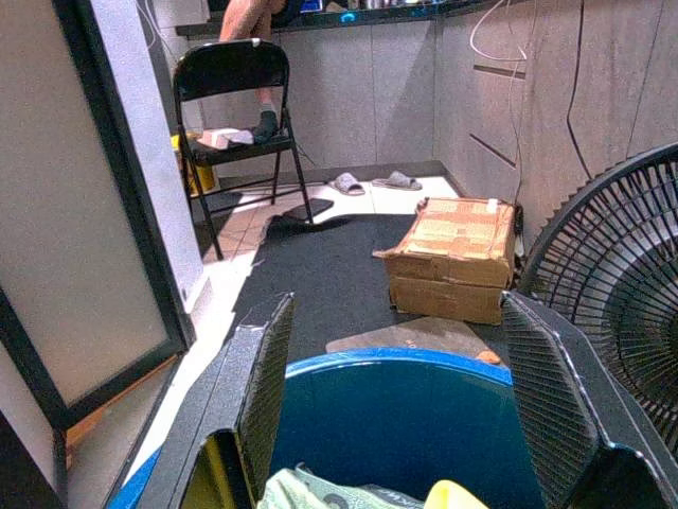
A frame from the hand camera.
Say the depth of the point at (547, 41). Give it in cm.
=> 104.5 centimeters
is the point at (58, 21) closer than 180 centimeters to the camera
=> yes
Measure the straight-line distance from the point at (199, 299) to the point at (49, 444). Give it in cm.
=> 48.0 centimeters
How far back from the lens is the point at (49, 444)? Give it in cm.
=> 85.9 centimeters
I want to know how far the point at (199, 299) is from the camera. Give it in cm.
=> 123.3 centimeters
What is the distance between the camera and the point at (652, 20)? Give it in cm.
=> 70.5 centimeters
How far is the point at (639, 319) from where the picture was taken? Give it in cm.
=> 39.0 centimeters
